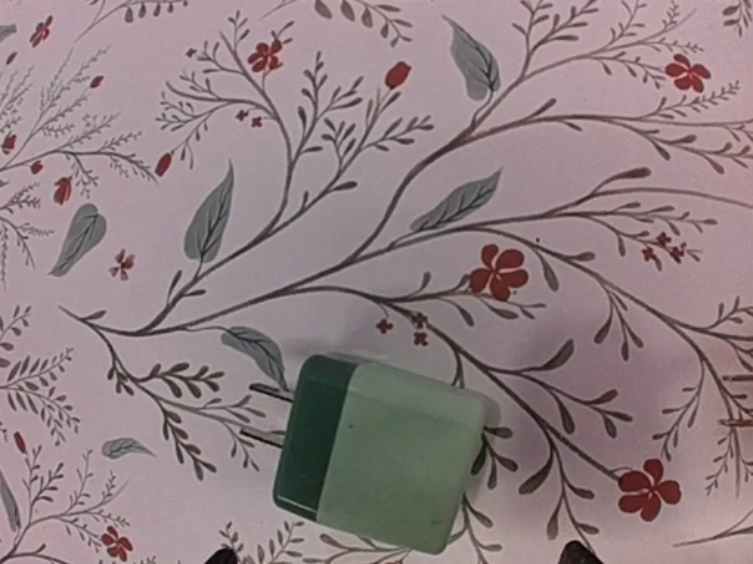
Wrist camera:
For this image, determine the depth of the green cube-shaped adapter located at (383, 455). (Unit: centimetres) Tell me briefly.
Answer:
The camera is separated from the green cube-shaped adapter located at (383, 455) by 11.1 centimetres.
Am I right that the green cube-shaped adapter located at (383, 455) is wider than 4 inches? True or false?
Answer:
False.
